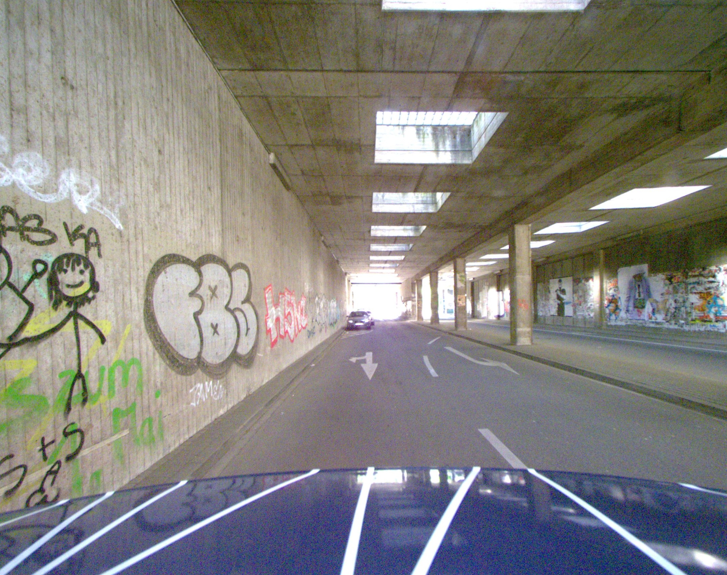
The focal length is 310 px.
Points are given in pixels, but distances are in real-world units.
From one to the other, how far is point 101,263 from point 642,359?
38.7 feet

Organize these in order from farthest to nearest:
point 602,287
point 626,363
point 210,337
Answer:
point 602,287 → point 626,363 → point 210,337

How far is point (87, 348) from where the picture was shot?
2403mm

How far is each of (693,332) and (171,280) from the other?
18.2 meters

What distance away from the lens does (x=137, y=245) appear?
118 inches

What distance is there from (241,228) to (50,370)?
11.9ft

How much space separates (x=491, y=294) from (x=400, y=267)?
13630mm

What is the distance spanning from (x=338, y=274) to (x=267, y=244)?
1597 cm

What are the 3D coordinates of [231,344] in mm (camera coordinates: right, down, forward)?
(-2041, 884, 4824)

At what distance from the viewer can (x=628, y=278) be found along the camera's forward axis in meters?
15.8

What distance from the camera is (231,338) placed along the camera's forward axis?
15.7 feet

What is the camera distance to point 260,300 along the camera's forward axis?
623 centimetres

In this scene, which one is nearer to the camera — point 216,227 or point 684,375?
point 216,227

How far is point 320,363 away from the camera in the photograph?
9688mm

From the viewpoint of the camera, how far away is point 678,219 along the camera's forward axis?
12606 millimetres

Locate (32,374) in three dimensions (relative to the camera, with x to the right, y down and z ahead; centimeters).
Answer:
(-211, 56, 200)

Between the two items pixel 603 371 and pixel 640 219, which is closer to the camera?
pixel 603 371

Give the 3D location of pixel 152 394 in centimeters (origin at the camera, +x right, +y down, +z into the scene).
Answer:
(-206, 105, 303)

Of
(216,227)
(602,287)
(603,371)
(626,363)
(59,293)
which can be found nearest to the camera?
(59,293)

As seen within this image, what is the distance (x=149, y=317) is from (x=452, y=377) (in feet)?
19.8

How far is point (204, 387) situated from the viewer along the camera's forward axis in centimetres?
400

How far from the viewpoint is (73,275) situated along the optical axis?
235cm
